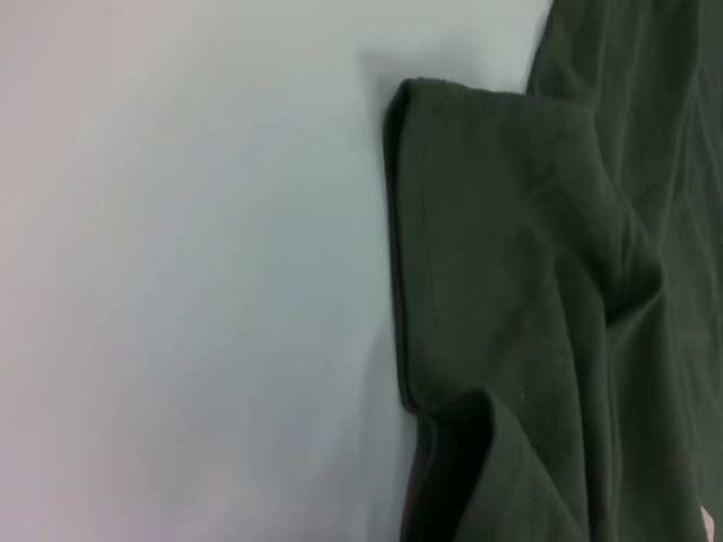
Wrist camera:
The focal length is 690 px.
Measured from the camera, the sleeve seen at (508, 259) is 0.240 m away.
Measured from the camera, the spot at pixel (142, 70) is 0.147 m away.
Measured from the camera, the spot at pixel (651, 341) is 0.273 m away.
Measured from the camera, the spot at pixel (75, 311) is 0.132 m away.
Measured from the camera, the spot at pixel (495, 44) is 0.257 m away.
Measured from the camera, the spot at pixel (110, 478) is 0.133 m away.
